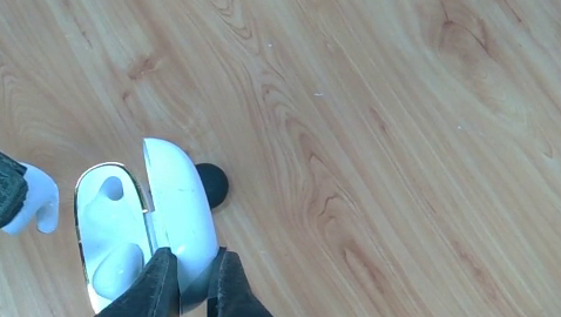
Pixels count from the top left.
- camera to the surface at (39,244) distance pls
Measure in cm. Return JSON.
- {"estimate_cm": 40.1}
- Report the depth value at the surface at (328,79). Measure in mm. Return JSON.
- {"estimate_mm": 473}
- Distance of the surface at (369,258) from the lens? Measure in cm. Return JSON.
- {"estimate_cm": 42.8}
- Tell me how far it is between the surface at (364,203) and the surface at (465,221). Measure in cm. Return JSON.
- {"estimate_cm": 8.5}
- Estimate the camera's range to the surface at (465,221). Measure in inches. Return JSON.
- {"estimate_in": 17.6}
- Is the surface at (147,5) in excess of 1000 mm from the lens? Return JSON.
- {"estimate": false}
